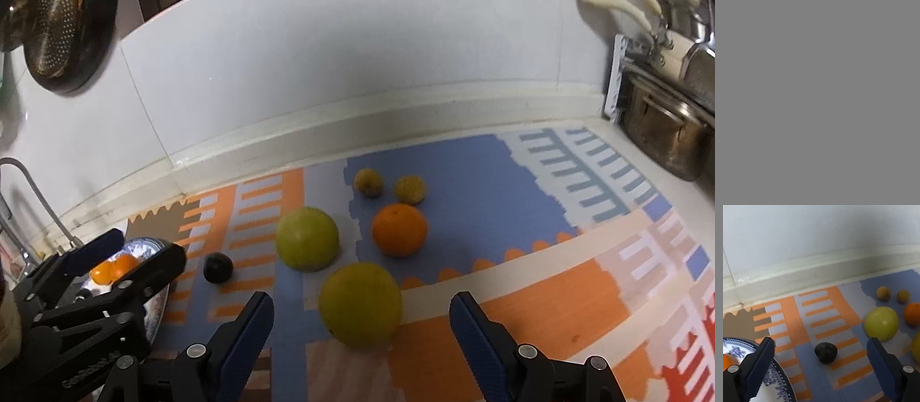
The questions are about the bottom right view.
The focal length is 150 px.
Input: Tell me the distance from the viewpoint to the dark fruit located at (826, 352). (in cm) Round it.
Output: Roughly 16 centimeters from the viewpoint.
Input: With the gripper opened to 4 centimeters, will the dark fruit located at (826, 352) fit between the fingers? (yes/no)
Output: yes
